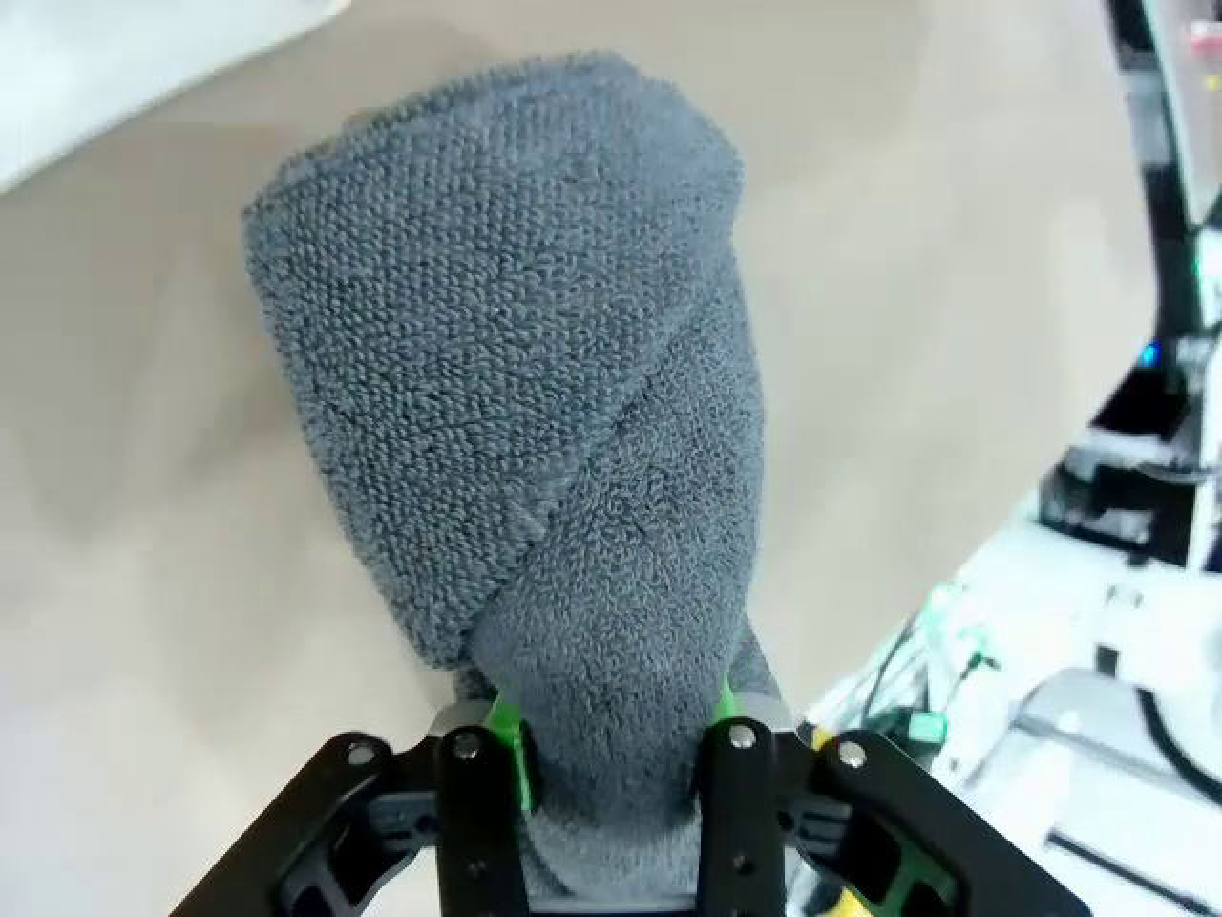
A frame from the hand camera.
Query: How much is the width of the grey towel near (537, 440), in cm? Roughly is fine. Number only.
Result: 7
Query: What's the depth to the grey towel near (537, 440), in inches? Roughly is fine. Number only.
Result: 4
